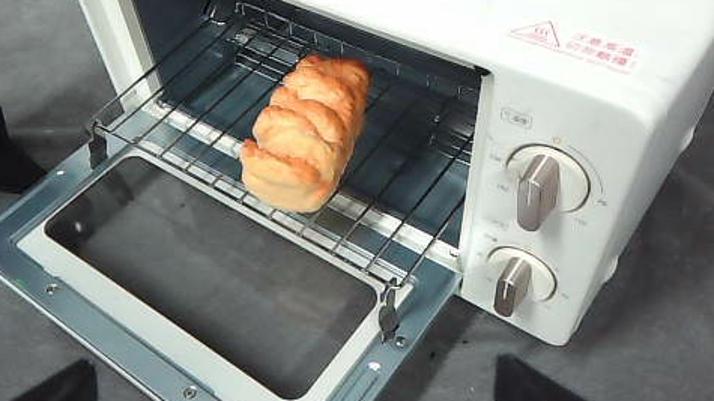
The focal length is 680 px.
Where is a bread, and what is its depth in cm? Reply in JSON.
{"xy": [307, 129], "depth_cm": 37.5}
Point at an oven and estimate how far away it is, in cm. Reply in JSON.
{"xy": [528, 125], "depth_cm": 28.6}
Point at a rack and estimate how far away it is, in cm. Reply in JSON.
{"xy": [187, 113], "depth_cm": 51.7}
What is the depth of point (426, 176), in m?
0.474
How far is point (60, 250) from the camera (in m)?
0.462
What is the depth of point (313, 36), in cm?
55.5
